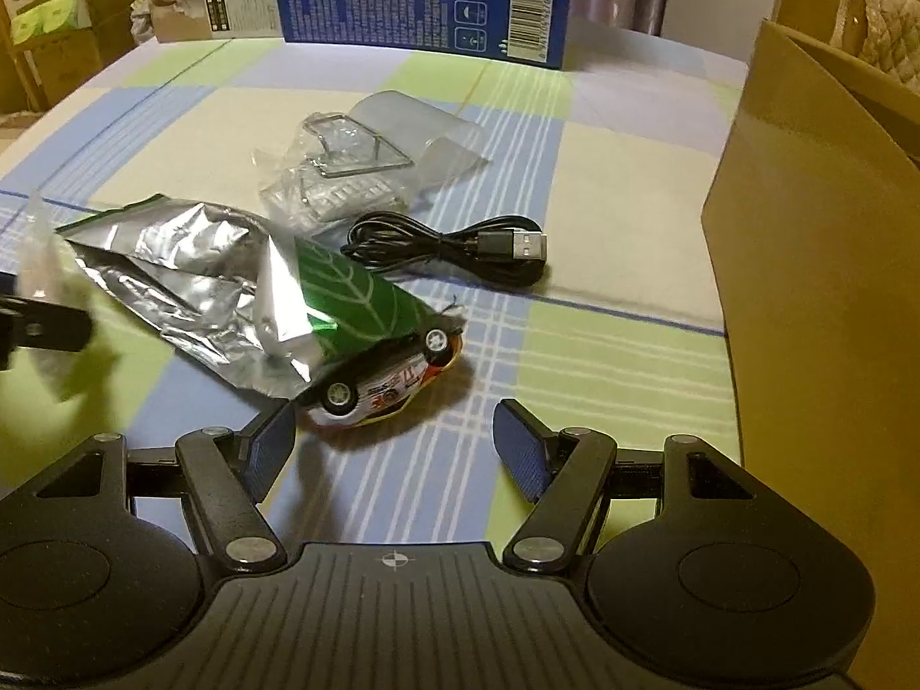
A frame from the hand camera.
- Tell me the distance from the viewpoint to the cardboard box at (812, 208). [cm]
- Around 12.3 centimeters
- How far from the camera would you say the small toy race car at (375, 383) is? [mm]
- Around 160 millimeters
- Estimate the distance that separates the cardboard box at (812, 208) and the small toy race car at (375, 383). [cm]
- Around 16.7 centimeters
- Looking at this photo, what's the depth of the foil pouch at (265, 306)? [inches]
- Around 6.9 inches
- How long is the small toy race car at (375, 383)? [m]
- Around 0.061 meters
